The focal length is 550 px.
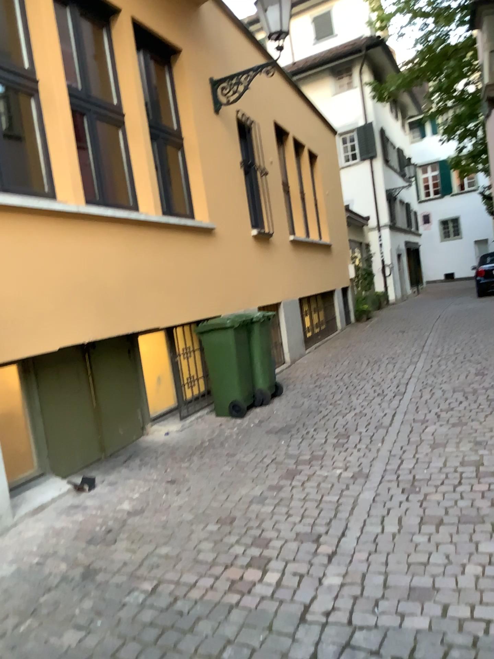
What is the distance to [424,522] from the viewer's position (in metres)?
2.84

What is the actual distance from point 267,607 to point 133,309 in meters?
3.10

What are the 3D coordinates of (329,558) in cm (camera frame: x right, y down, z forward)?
(40, 114, 263)

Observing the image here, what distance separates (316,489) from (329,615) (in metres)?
1.28

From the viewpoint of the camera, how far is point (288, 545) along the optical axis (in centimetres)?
280

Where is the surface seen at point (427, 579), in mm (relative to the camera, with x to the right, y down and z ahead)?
(778, 1101, 2344)

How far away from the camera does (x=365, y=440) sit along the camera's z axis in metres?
4.31

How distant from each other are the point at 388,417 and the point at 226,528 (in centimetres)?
225

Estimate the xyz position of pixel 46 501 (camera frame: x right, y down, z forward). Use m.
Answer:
(-1.35, 1.22, 3.70)

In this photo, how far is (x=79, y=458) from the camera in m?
4.50

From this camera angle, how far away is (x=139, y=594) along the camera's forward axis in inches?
97.7

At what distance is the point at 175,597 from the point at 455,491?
1.69 meters

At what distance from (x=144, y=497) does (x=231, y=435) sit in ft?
4.37

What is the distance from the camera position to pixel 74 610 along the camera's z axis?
7.87ft

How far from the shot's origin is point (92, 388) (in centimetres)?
473

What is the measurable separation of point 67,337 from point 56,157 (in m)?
1.49

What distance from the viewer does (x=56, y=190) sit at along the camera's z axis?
14.3 ft

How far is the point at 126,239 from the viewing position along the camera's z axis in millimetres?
4875
